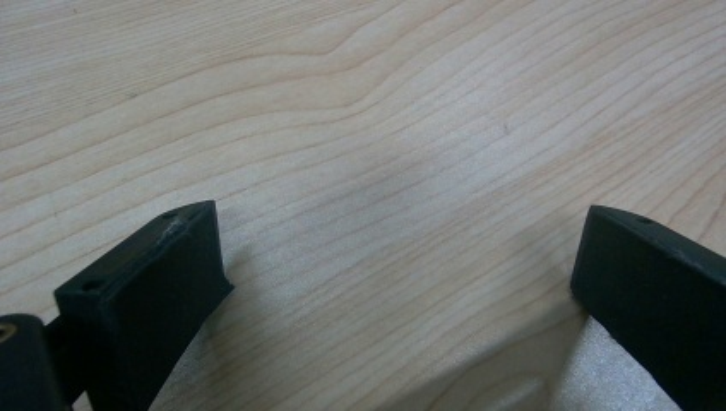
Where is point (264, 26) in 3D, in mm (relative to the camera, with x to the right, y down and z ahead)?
(-37, -67, 137)

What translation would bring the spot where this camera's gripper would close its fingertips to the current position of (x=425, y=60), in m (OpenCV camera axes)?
(0.012, -0.059, 0.017)

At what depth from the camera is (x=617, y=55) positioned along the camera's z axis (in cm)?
13.2

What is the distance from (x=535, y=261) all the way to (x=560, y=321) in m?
0.016

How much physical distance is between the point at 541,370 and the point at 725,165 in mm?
89

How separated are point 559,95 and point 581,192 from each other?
3.7 centimetres

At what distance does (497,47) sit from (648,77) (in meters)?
0.052

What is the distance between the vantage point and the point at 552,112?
121 mm

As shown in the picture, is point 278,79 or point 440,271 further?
point 278,79

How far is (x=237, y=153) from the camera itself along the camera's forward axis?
4.49 inches

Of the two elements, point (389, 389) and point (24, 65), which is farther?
point (24, 65)

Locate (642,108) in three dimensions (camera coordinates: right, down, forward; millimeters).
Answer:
(93, -32, 122)

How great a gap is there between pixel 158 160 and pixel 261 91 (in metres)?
0.039

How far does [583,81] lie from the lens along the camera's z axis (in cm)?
12.7

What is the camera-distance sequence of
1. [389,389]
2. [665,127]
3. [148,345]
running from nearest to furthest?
1. [148,345]
2. [389,389]
3. [665,127]

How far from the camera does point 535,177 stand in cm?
11.1

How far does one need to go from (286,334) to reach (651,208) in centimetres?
10.8

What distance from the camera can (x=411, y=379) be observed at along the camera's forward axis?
8.8 cm

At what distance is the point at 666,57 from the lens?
132 millimetres

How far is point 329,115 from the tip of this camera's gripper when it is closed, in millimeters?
42

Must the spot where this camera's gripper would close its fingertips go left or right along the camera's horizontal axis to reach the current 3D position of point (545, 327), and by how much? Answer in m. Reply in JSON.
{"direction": "right", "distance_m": 0.036}

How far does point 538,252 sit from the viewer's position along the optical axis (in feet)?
0.332

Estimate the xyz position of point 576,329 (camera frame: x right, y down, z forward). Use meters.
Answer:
(0.053, 0.031, 0.093)

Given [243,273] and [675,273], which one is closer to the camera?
[675,273]

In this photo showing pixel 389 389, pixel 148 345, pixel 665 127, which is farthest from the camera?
pixel 665 127

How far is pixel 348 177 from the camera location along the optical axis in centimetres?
11.1

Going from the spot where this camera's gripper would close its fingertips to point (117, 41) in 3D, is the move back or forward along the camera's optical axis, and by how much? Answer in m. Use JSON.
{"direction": "forward", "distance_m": 0.020}
